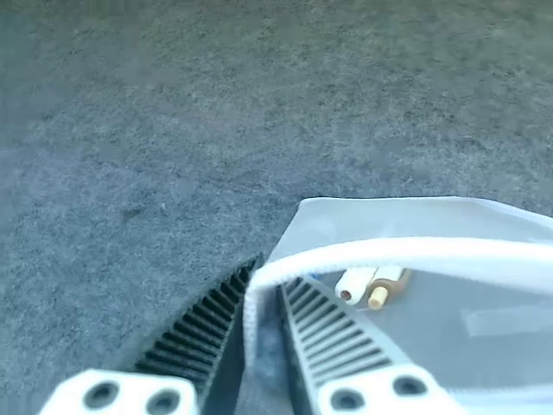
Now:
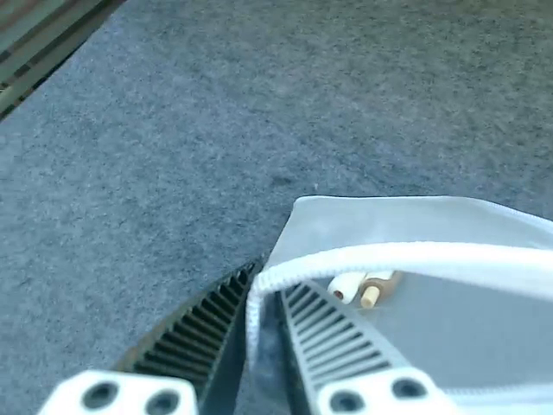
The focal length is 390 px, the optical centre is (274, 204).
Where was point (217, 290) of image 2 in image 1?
on the gripper
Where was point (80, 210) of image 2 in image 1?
out of view
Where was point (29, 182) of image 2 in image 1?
out of view
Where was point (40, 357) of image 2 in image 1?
out of view
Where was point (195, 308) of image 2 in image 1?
on the gripper
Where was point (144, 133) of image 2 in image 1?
out of view
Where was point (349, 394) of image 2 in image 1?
on the gripper
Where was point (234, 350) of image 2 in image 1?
on the gripper
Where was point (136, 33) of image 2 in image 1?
out of view
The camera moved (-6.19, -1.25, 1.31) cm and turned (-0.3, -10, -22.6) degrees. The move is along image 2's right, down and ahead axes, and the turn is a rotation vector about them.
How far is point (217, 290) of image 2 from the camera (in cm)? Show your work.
Same point in image 1: it moves with the camera, so can't triangulate
Depth by eye ~ 11.4 cm
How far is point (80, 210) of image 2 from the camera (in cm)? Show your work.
Same point in image 1: out of view, so can't triangulate
Depth by eye ~ 31.4 cm
